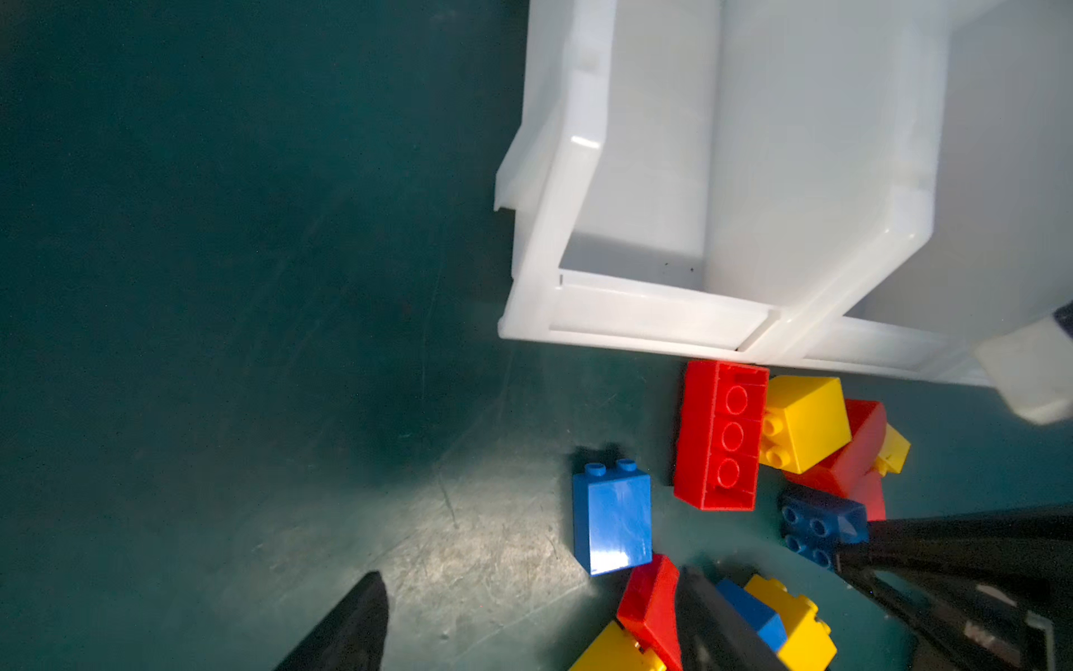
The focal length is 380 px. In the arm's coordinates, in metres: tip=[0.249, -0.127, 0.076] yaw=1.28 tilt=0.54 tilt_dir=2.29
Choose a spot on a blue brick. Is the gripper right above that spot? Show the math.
Blue brick: pixel (612, 495)
Going straight down, the gripper lands at: (477, 487)
Error right in the image: about 0.057 m
Error up in the image: about -0.004 m
Image right, in the arm's axes = (cos(yaw), sin(yaw)) = (cos(1.28), sin(1.28)) = (0.287, 0.958)
Image up, in the arm's axes = (-sin(yaw), cos(yaw)) = (-0.958, 0.287)
Move = error right * image right + error up * image up = 0.057 * (0.287, 0.958) + (-0.004) * (-0.958, 0.287) = (0.020, 0.053) m
New position = tip + move = (0.249, -0.127) + (0.020, 0.053) = (0.269, -0.074) m
Distance to move = sqrt(0.020^2 + 0.053^2) = 0.057 m
Lined up (within 0.02 m)? 0.057 >= 0.02, so no
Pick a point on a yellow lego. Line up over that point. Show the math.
Yellow lego: pixel (806, 423)
Going straight down, the gripper lands at: (477, 487)
Error right in the image: about 0.155 m
Error up in the image: about 0.021 m
Image right, in the arm's axes = (cos(yaw), sin(yaw)) = (cos(1.28), sin(1.28)) = (0.287, 0.958)
Image up, in the arm's axes = (-sin(yaw), cos(yaw)) = (-0.958, 0.287)
Move = error right * image right + error up * image up = 0.155 * (0.287, 0.958) + 0.021 * (-0.958, 0.287) = (0.024, 0.155) m
New position = tip + move = (0.249, -0.127) + (0.024, 0.155) = (0.273, 0.028) m
Distance to move = sqrt(0.024^2 + 0.155^2) = 0.157 m
Lined up to begin with (within 0.02 m)? 0.157 >= 0.02, so no
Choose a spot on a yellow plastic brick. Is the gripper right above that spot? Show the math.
Yellow plastic brick: pixel (896, 445)
Going straight down, the gripper lands at: (477, 487)
Error right in the image: about 0.231 m
Error up in the image: about 0.005 m
Image right, in the arm's axes = (cos(yaw), sin(yaw)) = (cos(1.28), sin(1.28)) = (0.287, 0.958)
Image up, in the arm's axes = (-sin(yaw), cos(yaw)) = (-0.958, 0.287)
Move = error right * image right + error up * image up = 0.231 * (0.287, 0.958) + 0.005 * (-0.958, 0.287) = (0.062, 0.223) m
New position = tip + move = (0.249, -0.127) + (0.062, 0.223) = (0.311, 0.096) m
Distance to move = sqrt(0.062^2 + 0.223^2) = 0.231 m
Lined up (within 0.02 m)? 0.231 >= 0.02, so no
